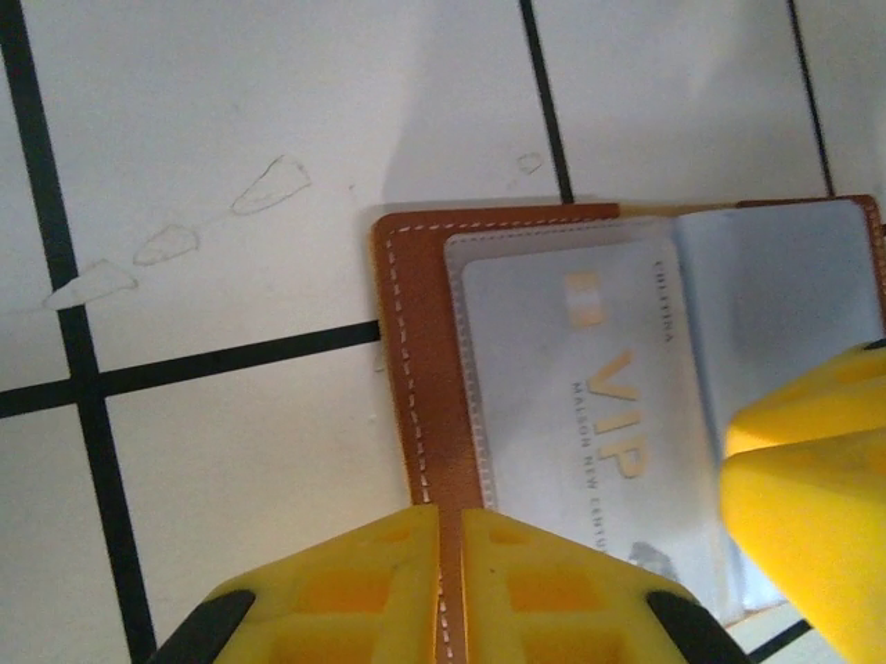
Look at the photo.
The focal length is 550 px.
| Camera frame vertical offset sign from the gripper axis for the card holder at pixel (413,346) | up |
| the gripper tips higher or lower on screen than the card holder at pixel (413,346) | lower |
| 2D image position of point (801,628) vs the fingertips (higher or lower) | lower |
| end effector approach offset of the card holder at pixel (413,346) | 1 inch |
